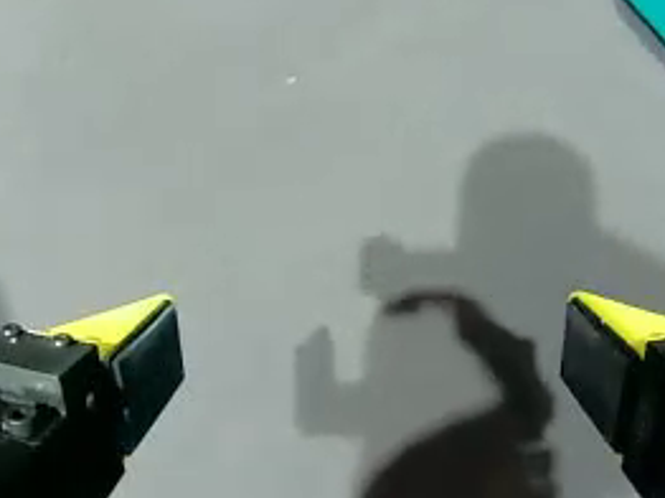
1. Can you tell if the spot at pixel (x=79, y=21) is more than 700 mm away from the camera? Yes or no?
No.
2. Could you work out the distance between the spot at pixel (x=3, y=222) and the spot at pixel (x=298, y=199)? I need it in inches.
Roughly 9.4 in.
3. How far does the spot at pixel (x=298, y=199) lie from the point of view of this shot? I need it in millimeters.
About 309 mm from the camera.
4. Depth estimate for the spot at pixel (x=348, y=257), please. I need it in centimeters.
About 30.1 cm from the camera.
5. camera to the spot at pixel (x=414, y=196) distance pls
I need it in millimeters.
Close to 294 mm.
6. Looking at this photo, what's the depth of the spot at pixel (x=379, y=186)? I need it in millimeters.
I'd say 299 mm.
